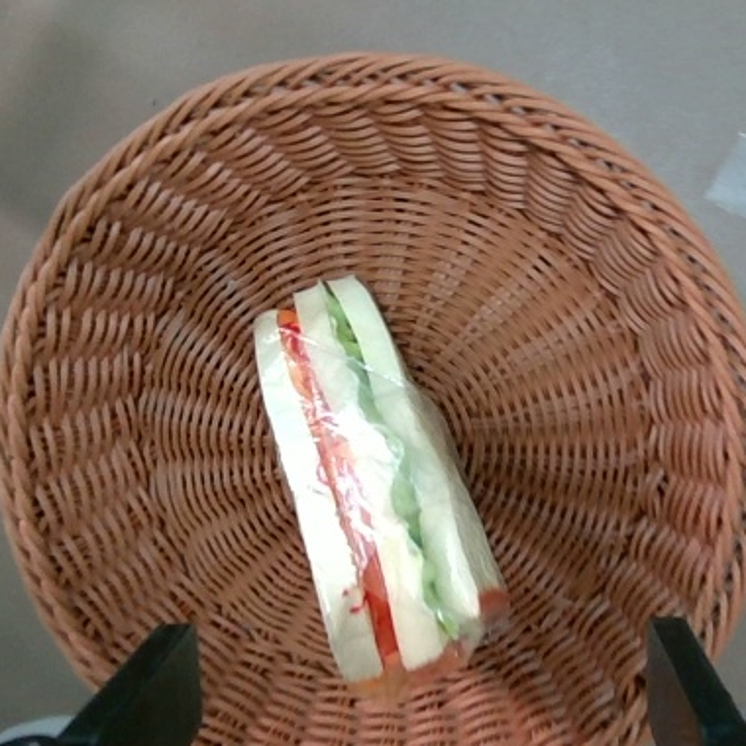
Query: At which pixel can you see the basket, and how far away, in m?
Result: column 627, row 264, 0.286 metres
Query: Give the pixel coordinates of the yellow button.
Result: I can't tell, because I don't see any yellow button.
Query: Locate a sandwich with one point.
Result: column 375, row 503
